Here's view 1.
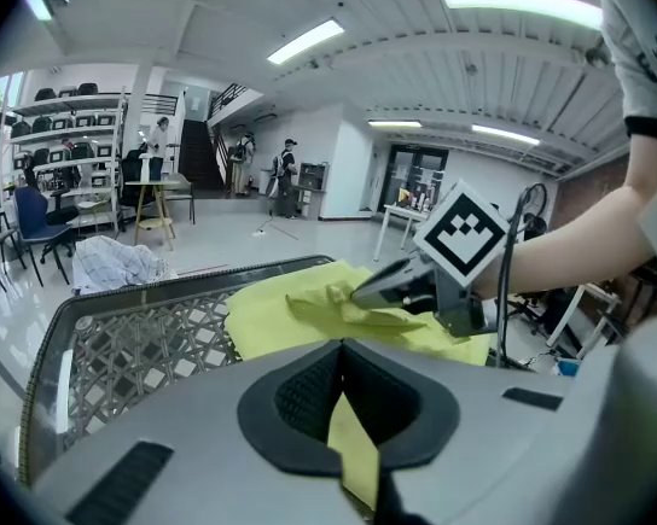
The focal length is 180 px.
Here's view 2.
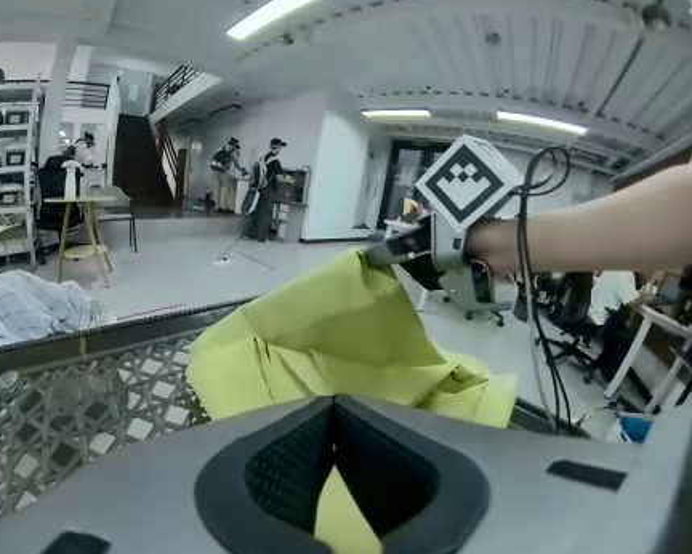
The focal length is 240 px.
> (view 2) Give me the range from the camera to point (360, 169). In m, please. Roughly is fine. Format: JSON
{"answer_m": 4.7}
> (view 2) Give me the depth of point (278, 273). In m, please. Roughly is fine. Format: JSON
{"answer_m": 2.5}
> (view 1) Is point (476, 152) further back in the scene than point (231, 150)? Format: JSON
{"answer": false}
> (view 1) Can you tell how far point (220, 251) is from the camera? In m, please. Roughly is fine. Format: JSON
{"answer_m": 1.8}
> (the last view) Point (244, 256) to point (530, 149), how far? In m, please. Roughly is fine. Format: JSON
{"answer_m": 5.1}
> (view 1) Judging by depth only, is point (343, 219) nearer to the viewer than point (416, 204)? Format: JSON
{"answer": false}
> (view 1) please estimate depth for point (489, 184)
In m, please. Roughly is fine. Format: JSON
{"answer_m": 3.3}
